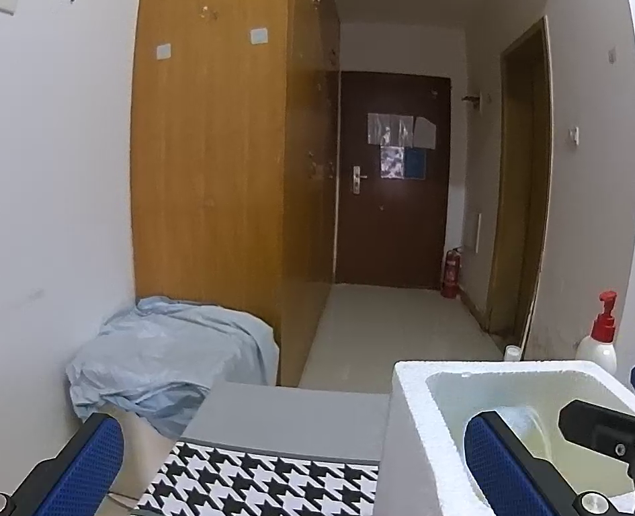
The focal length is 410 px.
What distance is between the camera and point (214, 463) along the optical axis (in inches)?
15.20

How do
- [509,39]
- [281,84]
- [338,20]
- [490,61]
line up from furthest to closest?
[338,20] → [490,61] → [509,39] → [281,84]

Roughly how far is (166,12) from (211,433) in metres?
1.491

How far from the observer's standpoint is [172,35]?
4.295 feet

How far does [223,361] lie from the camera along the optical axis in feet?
3.764

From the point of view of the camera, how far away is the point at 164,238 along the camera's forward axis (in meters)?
1.466

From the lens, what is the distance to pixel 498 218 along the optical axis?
8.846 feet

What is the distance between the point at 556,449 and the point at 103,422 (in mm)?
318

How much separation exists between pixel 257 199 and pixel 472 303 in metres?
2.485

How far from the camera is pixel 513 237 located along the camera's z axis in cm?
267.2

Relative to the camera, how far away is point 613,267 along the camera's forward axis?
51.27 inches

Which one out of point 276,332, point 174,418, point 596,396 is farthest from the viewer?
point 276,332

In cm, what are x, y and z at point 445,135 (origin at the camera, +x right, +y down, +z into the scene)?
(121.4, -116.9, 367.0)

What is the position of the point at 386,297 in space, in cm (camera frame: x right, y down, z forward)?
(61.9, 34.6, 365.1)

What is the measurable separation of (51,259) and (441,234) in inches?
135.67

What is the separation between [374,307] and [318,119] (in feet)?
5.470

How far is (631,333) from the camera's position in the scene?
47.67 inches

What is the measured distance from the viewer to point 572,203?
5.492ft

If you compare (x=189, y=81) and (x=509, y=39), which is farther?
(x=509, y=39)

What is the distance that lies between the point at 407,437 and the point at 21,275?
107.0 centimetres

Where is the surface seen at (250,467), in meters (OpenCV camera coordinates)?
(-0.067, 0.216, 0.385)

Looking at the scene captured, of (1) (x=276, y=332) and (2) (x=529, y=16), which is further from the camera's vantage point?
(2) (x=529, y=16)

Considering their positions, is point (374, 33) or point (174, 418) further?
point (374, 33)
